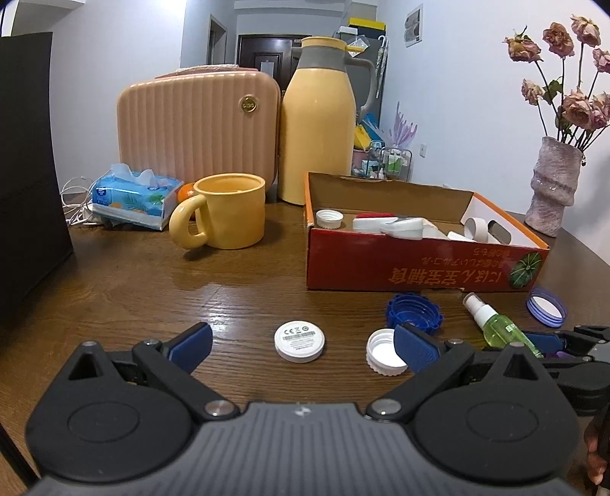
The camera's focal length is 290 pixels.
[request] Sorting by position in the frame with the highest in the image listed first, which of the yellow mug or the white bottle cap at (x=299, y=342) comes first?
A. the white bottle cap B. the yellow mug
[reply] B.
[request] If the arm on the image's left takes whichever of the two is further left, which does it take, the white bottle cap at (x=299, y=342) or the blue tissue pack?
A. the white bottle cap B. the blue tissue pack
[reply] B.
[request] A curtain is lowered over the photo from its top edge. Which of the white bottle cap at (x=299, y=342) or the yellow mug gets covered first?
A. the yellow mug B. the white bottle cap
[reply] A.
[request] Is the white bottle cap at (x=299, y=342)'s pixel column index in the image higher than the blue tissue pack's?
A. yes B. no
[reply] A.
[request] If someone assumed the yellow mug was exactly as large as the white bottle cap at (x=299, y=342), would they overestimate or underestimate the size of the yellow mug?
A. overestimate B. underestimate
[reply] B.
